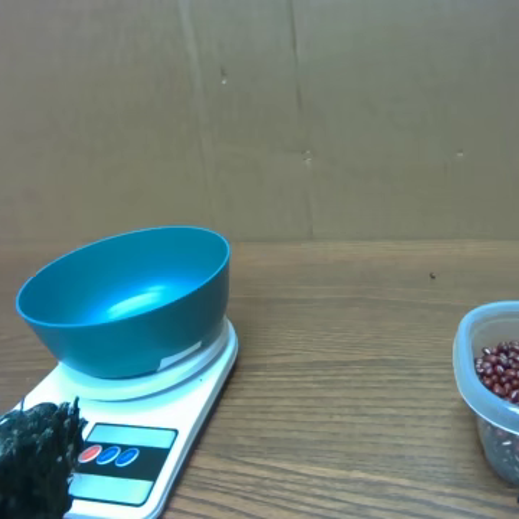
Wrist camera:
Operator: Which way should the white scale at column 144, row 411 slide to get farther from the centre of the photo, right or left?
Robot: Left
Operator: Suppose the image were accidentally flipped top-to-bottom. On which side of centre would the white scale at column 144, row 411 then be, left or right?
Robot: Left
